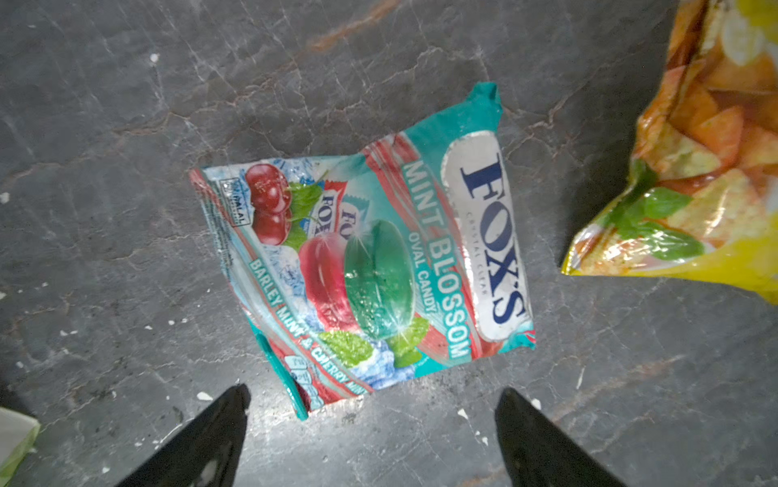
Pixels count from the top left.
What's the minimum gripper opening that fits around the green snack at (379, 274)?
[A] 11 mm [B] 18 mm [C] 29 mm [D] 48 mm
[C] 29 mm
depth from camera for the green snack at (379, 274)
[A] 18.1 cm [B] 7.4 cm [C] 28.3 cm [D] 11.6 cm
[D] 11.6 cm
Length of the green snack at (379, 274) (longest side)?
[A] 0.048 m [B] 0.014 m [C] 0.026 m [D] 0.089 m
[A] 0.048 m
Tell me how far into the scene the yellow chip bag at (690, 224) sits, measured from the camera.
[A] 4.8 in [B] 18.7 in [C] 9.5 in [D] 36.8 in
[A] 4.8 in
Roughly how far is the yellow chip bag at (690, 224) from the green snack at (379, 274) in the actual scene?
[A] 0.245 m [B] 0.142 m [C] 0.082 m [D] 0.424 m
[B] 0.142 m
